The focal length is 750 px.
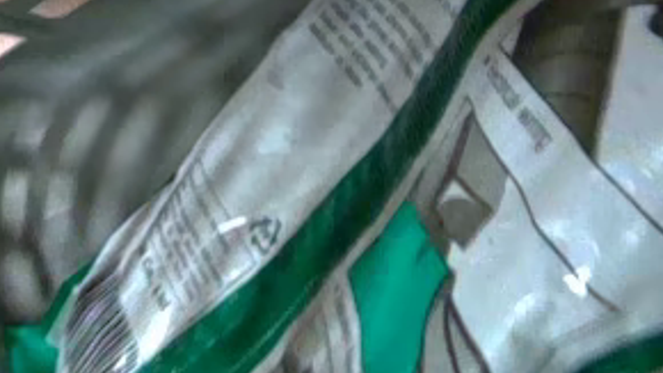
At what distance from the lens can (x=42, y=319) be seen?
0.220 meters

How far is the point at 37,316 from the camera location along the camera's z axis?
0.224 meters

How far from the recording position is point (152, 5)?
20.0cm

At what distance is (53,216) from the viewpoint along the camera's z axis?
0.222 meters

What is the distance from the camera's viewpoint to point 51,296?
224 mm

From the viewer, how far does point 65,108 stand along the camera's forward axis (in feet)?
0.707

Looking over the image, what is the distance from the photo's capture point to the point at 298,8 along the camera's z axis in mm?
196

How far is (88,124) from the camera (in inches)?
8.47

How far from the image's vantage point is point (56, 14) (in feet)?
0.621
